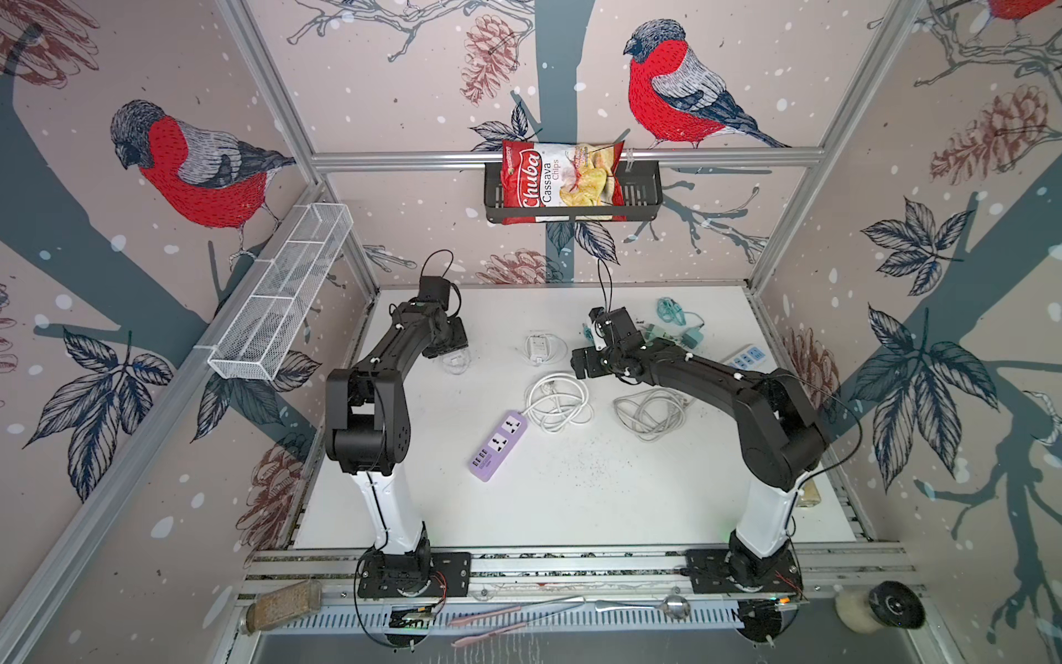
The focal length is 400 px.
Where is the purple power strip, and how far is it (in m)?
(498, 447), 0.880 m
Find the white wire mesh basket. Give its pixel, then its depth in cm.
(261, 333), 73.0 cm
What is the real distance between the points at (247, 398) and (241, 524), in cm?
22.9
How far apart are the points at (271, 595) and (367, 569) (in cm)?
14.9
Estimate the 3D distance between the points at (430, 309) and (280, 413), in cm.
44.8
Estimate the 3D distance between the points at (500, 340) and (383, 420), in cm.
58.8
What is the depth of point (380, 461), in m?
0.52
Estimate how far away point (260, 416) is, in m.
0.81
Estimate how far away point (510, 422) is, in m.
0.92
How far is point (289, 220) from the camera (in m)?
0.88
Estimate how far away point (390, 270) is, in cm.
124.4
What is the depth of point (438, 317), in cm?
72.5
